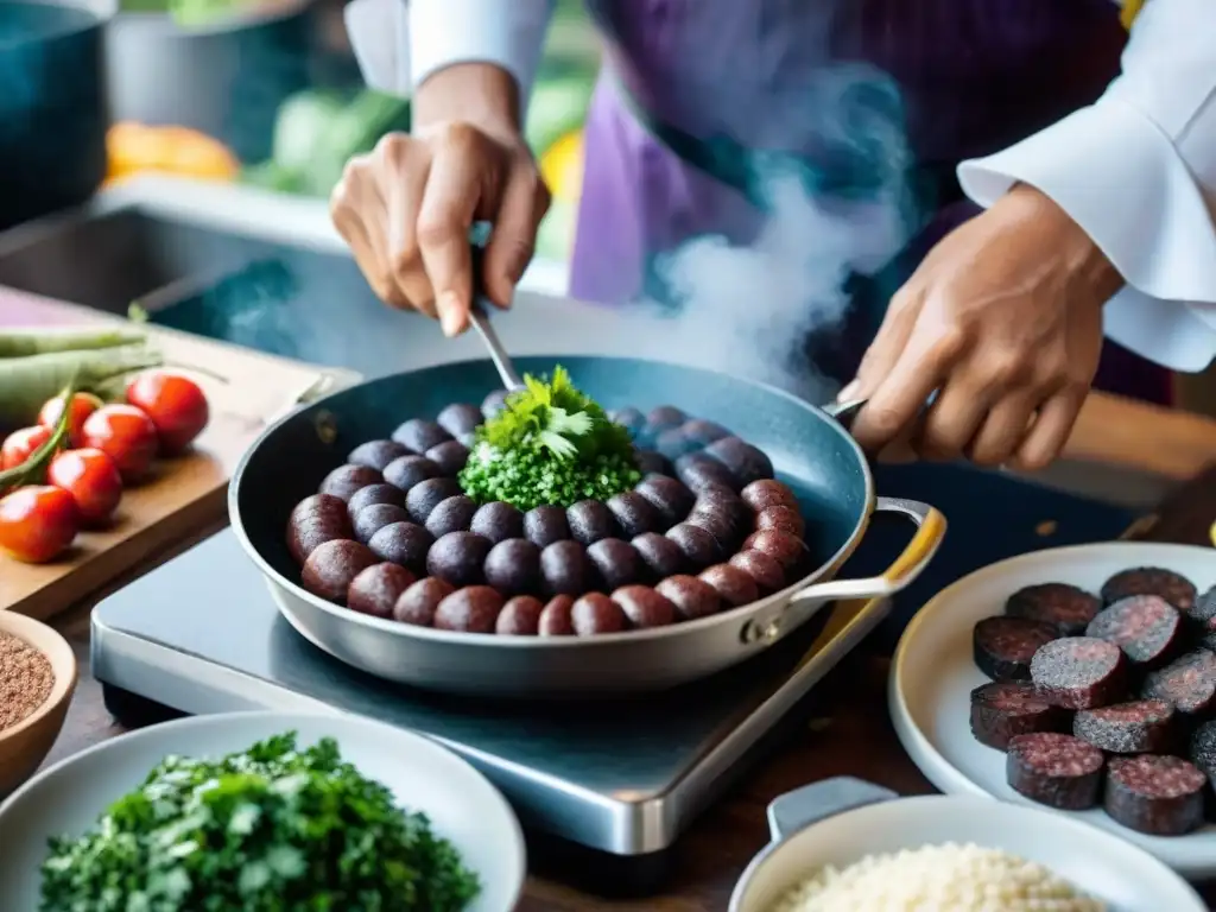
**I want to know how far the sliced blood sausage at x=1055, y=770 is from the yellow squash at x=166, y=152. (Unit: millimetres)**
Going straight from the sliced blood sausage at x=1055, y=770 to the yellow squash at x=166, y=152 covers 1194 millimeters.

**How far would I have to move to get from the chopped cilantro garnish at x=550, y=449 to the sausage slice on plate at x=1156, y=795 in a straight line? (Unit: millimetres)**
A straight line from the chopped cilantro garnish at x=550, y=449 to the sausage slice on plate at x=1156, y=795 would be 283 millimeters long.

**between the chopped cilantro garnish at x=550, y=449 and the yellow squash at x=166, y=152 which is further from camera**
Comparing how far the chopped cilantro garnish at x=550, y=449 and the yellow squash at x=166, y=152 are from the camera, the farther is the yellow squash.

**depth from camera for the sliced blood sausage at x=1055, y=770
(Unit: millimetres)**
The sliced blood sausage at x=1055, y=770 appears at a camera distance of 846 millimeters.

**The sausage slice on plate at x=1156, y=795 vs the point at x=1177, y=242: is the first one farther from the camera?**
No.

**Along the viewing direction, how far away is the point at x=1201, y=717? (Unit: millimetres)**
The distance from the camera to the point at x=1201, y=717 is 867 millimeters.

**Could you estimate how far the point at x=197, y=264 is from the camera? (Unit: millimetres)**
The point at x=197, y=264 is at a depth of 1559 millimeters.

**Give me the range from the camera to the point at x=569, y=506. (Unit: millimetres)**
The depth of the point at x=569, y=506 is 914 millimeters.

